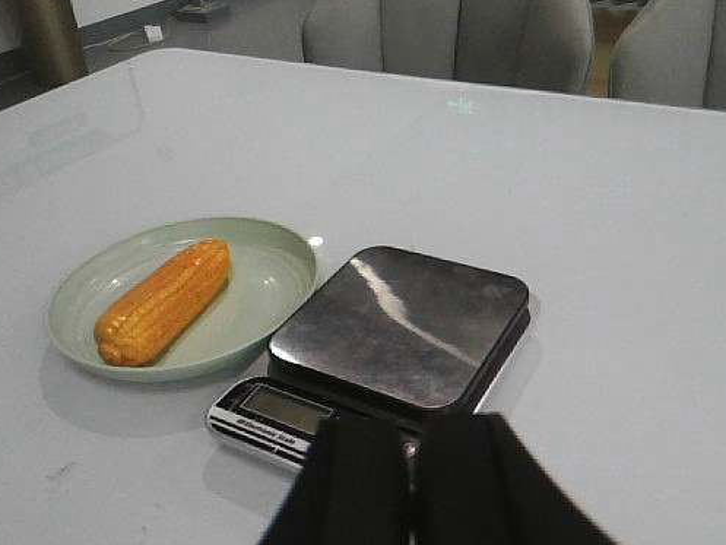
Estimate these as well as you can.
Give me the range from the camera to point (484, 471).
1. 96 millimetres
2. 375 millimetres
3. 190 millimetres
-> 1.
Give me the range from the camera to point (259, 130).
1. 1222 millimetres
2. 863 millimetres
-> 2.
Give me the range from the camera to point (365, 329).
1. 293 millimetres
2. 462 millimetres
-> 2.
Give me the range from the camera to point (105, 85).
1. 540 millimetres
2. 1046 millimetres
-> 2.
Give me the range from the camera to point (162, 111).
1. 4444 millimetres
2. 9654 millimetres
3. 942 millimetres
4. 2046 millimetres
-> 3.
